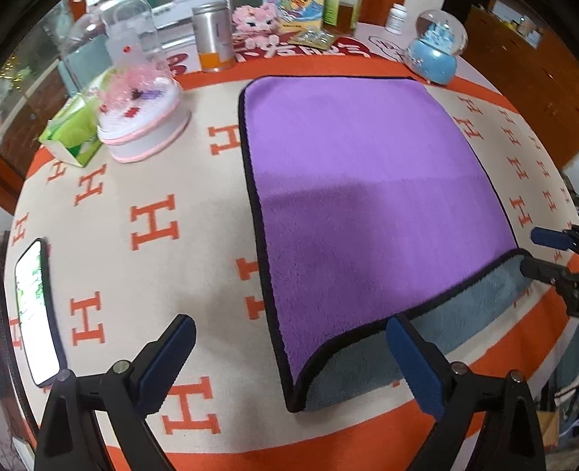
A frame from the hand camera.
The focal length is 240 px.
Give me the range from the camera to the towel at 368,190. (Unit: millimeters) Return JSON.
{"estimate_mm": 194}
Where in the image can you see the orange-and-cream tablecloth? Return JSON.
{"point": [155, 221]}
